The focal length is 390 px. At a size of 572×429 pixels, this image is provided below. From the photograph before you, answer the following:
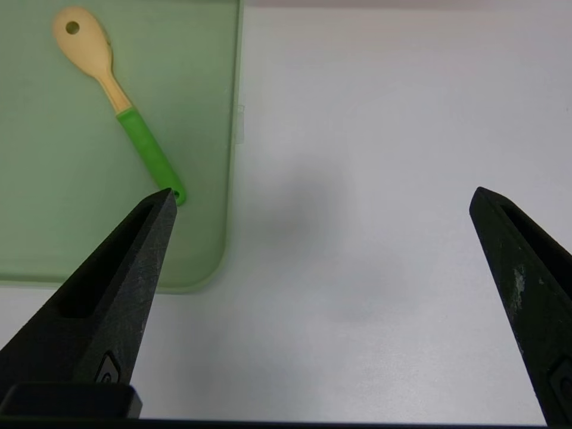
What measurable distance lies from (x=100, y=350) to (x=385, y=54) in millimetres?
299

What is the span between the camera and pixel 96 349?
6.9 centimetres

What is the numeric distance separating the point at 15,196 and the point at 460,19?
371mm

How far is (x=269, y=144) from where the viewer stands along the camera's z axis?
11.52 inches

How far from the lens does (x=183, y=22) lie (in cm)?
30.9

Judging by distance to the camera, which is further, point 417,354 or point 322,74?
point 322,74

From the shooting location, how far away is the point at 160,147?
29.2cm

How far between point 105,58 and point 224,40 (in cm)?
9.0

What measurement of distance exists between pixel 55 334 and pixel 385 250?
0.237m

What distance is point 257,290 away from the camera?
27.5cm

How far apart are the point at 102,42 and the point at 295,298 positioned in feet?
0.783

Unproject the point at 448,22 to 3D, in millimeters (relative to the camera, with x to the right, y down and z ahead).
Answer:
(130, -153, 306)

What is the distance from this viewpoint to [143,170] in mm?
290

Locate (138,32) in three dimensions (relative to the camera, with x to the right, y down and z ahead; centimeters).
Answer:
(-11.7, -14.5, 30.8)

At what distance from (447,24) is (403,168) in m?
0.126

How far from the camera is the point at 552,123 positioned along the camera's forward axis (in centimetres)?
29.0

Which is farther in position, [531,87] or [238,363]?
[531,87]

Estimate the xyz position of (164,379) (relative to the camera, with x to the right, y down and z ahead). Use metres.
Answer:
(-0.084, 0.114, 0.267)

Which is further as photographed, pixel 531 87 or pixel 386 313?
pixel 531 87

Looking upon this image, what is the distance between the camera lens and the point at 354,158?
0.289m

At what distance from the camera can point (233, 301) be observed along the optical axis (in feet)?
0.900
